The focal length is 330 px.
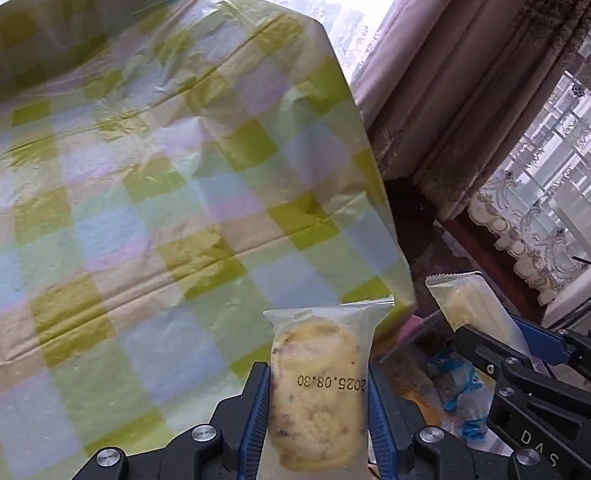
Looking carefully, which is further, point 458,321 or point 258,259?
point 258,259

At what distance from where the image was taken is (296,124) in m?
0.341

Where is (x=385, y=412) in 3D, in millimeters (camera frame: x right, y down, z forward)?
(25, 47, 80)

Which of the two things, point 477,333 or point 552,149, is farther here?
point 552,149

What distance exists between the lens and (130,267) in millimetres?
226

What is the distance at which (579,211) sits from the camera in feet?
2.035

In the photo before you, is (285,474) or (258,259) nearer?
(285,474)

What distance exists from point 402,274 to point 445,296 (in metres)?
0.128

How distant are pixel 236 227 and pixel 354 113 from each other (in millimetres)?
172

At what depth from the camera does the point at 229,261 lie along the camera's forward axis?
259 mm

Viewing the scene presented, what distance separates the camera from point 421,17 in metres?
0.745

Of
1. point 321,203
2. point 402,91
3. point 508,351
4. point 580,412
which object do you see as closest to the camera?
point 580,412

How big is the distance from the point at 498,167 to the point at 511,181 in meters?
0.102

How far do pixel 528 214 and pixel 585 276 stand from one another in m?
0.443

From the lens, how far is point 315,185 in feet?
1.102

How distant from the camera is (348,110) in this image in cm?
32.6

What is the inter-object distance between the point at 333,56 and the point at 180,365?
33.9 cm

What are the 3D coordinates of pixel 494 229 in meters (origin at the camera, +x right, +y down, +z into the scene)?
(1.055, -0.089, 1.528)

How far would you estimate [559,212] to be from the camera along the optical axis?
51.2 cm

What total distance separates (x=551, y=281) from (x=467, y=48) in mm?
1211

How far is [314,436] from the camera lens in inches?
3.59

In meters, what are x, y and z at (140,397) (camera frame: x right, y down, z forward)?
(-0.097, 0.092, 0.168)

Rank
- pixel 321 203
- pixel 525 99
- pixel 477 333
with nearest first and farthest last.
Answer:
pixel 477 333
pixel 321 203
pixel 525 99
